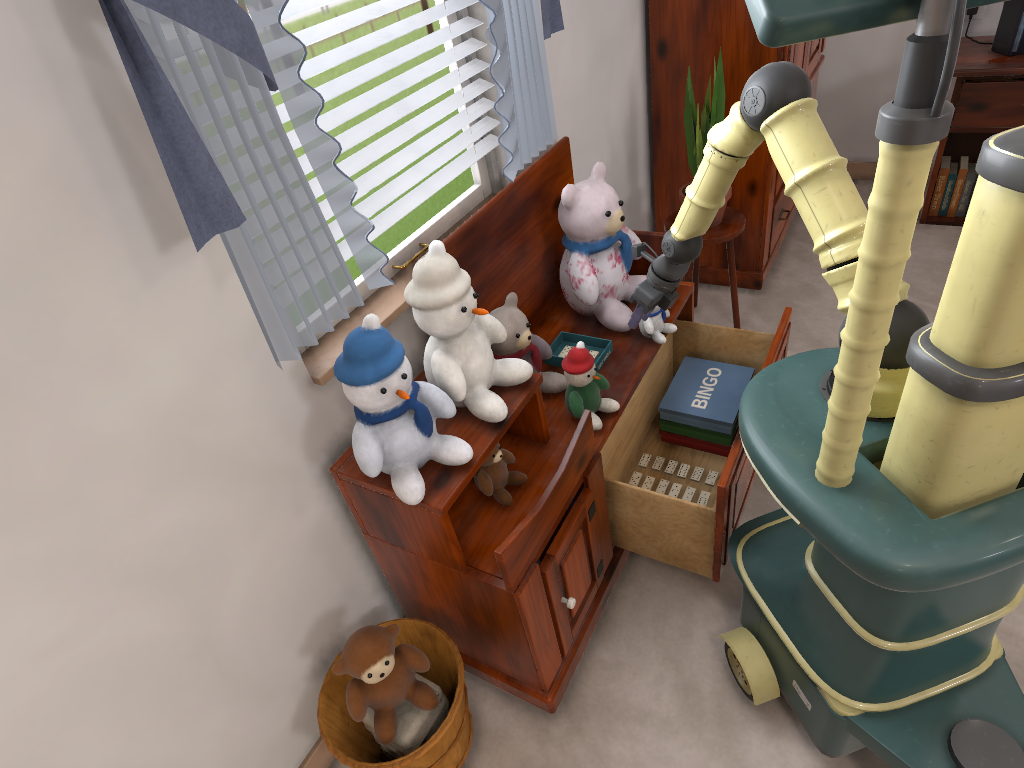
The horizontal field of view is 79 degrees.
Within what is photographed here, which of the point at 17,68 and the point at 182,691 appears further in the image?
the point at 182,691

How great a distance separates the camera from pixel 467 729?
51.08 inches

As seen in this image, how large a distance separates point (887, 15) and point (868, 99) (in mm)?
2794

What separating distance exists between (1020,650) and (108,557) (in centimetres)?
170.8

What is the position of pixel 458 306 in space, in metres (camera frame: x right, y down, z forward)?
(-0.092, -0.133, 1.067)

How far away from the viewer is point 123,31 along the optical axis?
0.657m

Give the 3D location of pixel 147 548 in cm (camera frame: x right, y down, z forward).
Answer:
(-52.9, 23.9, 90.0)

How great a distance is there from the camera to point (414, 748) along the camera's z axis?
120.1cm

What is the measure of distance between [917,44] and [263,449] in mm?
1004

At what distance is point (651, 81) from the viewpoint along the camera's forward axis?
2.165m

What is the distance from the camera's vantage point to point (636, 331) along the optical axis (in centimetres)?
162.8

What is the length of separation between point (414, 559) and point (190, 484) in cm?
44.8

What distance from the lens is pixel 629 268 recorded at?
5.426ft

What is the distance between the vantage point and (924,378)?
729 millimetres

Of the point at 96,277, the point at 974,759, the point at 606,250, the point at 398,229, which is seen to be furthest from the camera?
the point at 398,229

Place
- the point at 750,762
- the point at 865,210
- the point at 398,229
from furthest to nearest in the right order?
1. the point at 398,229
2. the point at 750,762
3. the point at 865,210

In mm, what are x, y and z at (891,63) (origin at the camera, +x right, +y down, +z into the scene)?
(1645, -1389, 2689)

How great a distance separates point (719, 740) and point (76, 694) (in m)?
1.142

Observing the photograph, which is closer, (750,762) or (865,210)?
(865,210)

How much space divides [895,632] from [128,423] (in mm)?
1127

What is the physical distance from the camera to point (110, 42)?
0.734 meters

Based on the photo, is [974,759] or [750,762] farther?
[750,762]

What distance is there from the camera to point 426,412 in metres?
1.026
